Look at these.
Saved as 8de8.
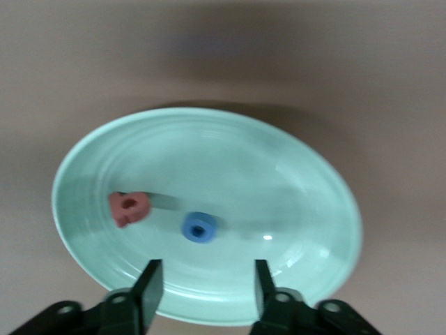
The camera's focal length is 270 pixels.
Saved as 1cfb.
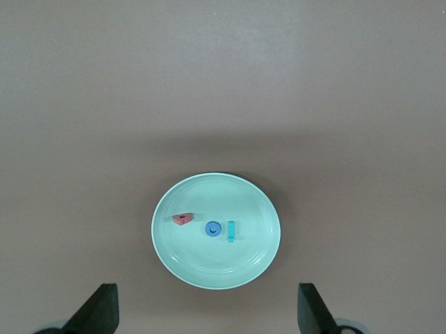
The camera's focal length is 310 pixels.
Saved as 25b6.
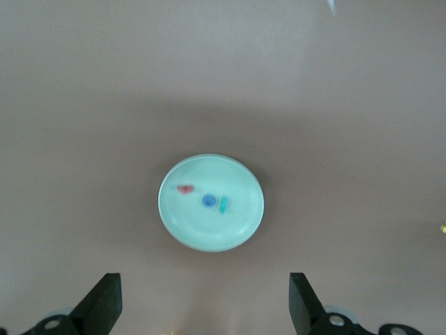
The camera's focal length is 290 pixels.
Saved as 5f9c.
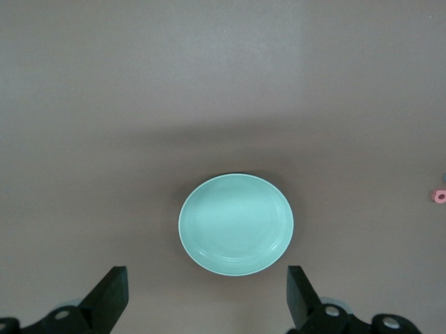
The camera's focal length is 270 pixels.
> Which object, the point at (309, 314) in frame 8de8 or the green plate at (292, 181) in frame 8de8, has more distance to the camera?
green plate at (292, 181) in frame 8de8
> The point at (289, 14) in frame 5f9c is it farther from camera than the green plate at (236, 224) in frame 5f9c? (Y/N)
N
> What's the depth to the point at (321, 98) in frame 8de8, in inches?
5.7
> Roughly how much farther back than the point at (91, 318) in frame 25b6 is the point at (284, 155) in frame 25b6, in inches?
16.1
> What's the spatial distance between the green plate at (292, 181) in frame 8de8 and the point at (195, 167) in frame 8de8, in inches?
2.4
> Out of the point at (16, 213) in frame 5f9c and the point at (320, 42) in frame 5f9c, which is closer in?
point at (320, 42) in frame 5f9c
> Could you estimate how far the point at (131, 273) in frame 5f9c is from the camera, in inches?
20.4
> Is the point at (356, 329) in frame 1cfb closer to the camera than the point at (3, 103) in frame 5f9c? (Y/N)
Y
